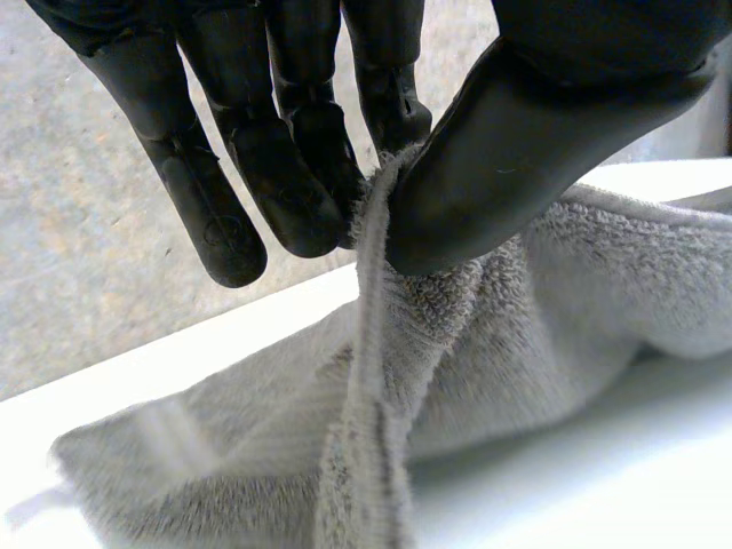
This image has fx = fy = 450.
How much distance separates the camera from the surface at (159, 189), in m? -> 0.532 meters
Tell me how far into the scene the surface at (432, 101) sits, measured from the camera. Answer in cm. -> 70.6 centimeters
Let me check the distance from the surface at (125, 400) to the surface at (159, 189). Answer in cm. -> 24.7 centimeters
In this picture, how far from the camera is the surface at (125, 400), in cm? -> 42.8 centimeters
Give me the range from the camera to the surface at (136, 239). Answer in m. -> 0.527 meters
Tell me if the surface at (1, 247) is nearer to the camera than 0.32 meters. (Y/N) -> N
